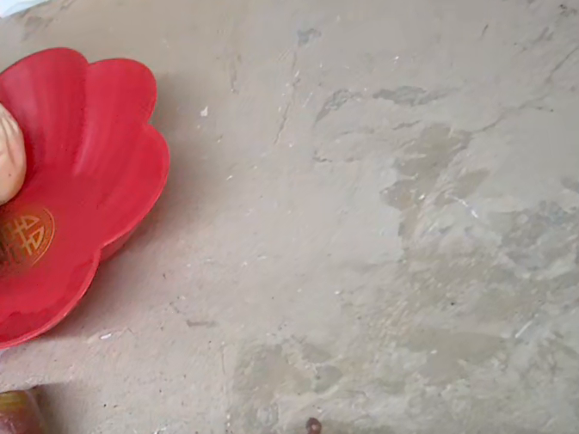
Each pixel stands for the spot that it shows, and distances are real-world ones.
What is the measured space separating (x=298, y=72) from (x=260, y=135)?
5.5cm

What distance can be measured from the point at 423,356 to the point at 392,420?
0.106 ft

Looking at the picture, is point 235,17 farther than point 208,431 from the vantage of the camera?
Yes

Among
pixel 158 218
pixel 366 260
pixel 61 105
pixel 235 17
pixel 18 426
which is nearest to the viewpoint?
pixel 18 426

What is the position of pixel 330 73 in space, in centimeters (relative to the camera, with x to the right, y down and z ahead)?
(2.0, -8.3, 41.8)

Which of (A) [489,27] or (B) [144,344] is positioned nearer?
(B) [144,344]

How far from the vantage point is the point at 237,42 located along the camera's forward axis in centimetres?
46.3

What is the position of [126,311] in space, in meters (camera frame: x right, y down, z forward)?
(-0.092, 0.050, 0.325)

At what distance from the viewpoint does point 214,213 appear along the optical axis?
1.184 ft

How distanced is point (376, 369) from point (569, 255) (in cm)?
9.5

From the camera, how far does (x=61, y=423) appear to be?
0.938 feet

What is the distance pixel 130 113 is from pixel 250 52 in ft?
0.365

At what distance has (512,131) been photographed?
0.362 metres

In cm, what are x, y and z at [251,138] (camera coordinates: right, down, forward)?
(-2.7, -4.5, 39.5)

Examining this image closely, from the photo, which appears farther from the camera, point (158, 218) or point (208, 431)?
point (158, 218)

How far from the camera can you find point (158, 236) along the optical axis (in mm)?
358

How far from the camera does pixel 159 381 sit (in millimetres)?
295

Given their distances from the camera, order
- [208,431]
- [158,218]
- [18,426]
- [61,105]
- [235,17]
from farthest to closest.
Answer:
[235,17], [61,105], [158,218], [208,431], [18,426]

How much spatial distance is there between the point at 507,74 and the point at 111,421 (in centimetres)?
28.0

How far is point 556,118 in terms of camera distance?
1.188ft

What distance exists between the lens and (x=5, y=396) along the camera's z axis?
251 millimetres

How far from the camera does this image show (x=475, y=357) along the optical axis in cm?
28.4

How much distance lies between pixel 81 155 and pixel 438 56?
23.0 centimetres
